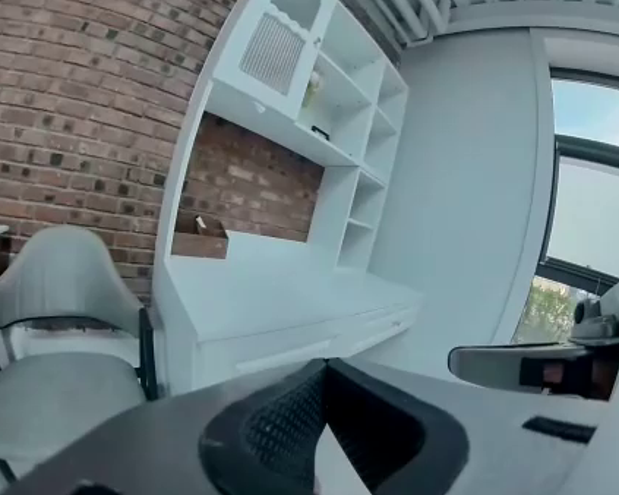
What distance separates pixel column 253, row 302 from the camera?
The depth is 45.8 cm.
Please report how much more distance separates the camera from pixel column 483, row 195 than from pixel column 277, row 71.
It's 45.2 cm farther away.
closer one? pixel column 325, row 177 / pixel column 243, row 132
Pixel column 243, row 132 sits closer.
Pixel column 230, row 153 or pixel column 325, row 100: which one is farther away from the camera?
I think pixel column 325, row 100.
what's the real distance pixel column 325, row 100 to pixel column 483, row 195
I'd say 102.5 cm.
